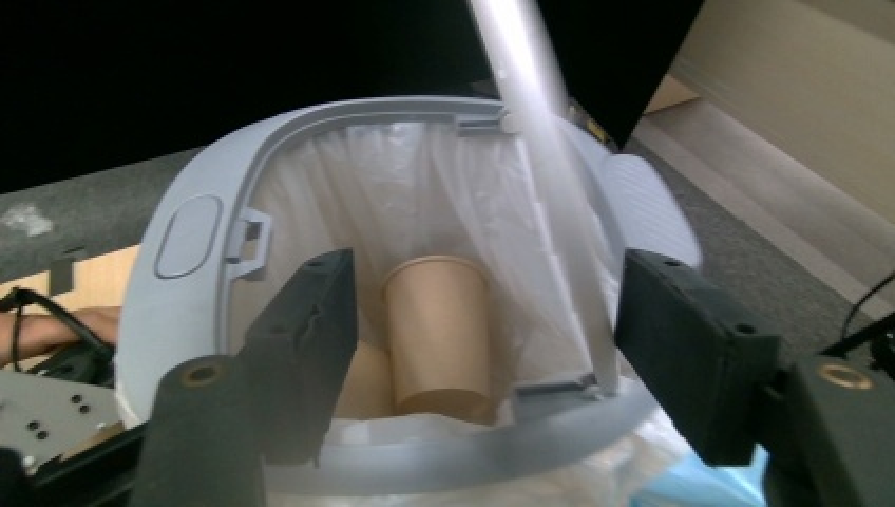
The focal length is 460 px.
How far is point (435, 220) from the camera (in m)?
0.271
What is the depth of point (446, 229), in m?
0.272
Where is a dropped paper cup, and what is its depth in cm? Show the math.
Position in the image: (440, 326)
Endpoints: (391, 341), (488, 338)
Span in the image = √((488 - 391)² + (341 - 338)²) = 97 px
Real span ≈ 5.6 cm
Distance from the camera = focal length × real span / span in the image = 460 × 5.6 / 97 = 26.6 cm
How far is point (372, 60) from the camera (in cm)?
138.8
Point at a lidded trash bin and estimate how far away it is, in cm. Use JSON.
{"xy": [199, 243], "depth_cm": 17.1}
